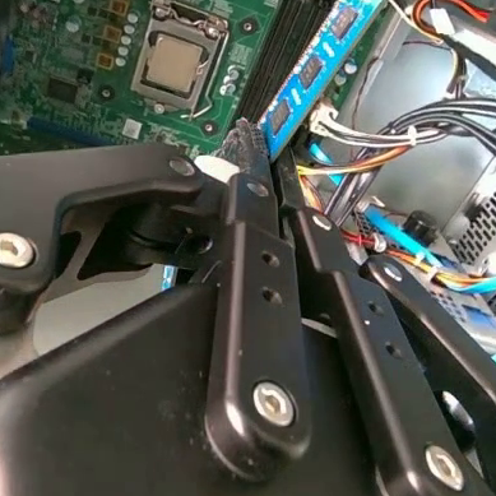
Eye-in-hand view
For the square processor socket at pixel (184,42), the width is 5 centimetres.
